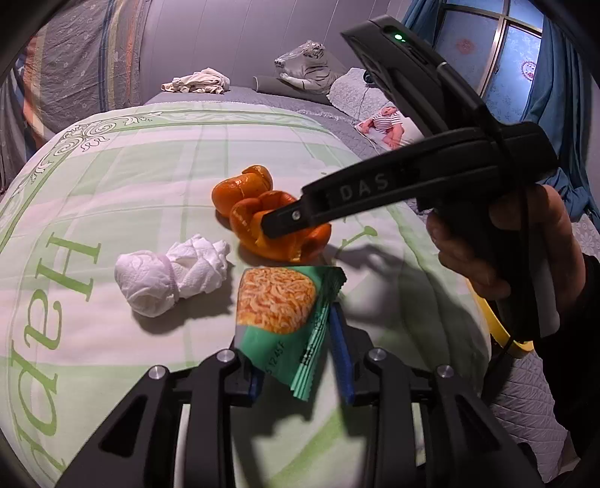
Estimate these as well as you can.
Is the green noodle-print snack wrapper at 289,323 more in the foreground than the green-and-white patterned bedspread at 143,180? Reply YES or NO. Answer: YES
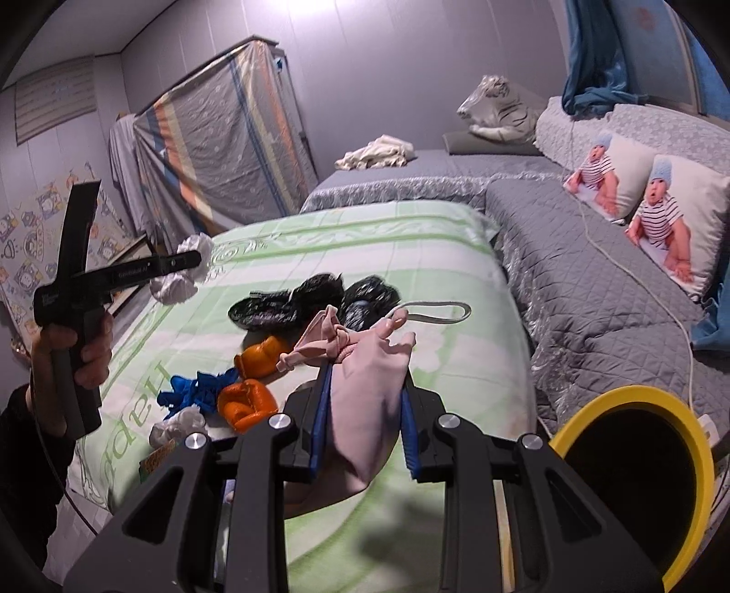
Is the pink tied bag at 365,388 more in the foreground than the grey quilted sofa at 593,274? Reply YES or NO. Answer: YES
